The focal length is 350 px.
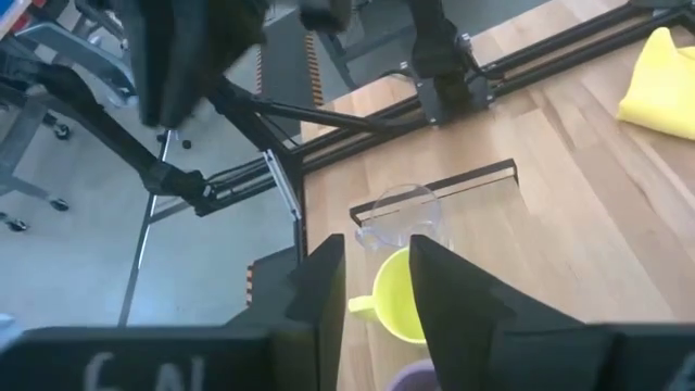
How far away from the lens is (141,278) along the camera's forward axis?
2.331 m

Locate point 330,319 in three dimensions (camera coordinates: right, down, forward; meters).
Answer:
(-0.003, 0.029, 0.085)

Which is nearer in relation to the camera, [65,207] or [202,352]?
[202,352]

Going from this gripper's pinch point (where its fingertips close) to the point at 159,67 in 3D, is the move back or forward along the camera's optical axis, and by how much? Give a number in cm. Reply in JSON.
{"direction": "forward", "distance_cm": 10.2}

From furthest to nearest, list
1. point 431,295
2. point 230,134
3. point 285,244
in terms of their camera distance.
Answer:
point 230,134, point 285,244, point 431,295

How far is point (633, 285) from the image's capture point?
438mm

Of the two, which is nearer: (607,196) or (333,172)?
(607,196)

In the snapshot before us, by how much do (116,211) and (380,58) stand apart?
7.759ft

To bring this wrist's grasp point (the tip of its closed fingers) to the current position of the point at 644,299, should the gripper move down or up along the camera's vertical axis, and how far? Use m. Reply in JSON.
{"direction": "down", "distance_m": 0.105}

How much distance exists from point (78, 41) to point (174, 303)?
5.546 ft

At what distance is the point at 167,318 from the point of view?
80.20 inches

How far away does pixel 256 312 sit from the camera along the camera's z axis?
0.064 meters

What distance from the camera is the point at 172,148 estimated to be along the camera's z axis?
2.973 metres

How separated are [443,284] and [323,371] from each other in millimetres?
32

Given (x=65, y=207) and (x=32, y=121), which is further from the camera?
(x=32, y=121)

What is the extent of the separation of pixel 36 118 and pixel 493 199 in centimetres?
482.8

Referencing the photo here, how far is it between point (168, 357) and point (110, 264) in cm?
304.3

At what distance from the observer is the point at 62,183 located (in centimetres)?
359.8

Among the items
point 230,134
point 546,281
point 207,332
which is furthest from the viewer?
point 230,134

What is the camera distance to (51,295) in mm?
2672

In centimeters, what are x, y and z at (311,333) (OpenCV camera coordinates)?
(-0.6, 2.4, 6.3)

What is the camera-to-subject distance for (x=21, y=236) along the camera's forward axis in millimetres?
3390

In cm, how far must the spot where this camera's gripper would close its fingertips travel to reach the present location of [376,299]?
22.4

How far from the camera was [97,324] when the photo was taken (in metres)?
2.283

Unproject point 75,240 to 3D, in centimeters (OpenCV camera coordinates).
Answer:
(-220.6, 36.4, 292.7)

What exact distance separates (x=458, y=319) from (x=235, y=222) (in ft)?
7.315

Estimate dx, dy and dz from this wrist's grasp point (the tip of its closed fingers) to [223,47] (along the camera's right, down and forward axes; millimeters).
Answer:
(-83, -108, 107)
